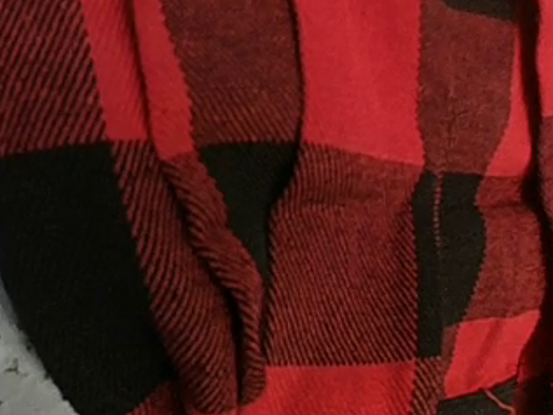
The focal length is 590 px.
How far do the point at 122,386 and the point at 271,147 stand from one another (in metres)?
0.044

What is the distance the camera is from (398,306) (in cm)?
10.8

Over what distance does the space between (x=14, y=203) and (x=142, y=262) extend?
0.020 m

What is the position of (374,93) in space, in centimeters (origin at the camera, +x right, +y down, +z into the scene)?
(1.7, -2.0, 10.1)

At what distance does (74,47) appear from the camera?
2.96 inches

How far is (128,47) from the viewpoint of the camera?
7.9cm

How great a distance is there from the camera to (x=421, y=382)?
0.361ft

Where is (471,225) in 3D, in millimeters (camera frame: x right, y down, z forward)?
(44, 4, 127)

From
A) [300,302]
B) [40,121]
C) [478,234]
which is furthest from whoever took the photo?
[478,234]

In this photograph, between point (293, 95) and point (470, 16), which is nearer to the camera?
point (293, 95)

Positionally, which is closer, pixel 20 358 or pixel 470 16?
pixel 20 358

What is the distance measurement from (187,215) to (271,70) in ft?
0.086

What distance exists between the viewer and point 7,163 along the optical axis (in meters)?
0.076

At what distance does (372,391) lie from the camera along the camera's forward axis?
4.12 inches

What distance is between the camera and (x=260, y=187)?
0.094m

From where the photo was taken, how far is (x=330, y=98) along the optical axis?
0.096 m

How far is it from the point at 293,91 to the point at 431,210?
1.55 inches

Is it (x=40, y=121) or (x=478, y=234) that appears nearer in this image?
(x=40, y=121)

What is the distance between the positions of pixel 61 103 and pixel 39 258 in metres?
0.023

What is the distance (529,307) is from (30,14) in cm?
13.0

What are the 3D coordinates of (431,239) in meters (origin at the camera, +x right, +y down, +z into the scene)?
(0.031, 0.006, 0.113)

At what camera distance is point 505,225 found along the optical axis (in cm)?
13.3

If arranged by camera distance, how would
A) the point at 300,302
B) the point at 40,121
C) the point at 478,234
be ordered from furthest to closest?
the point at 478,234, the point at 300,302, the point at 40,121
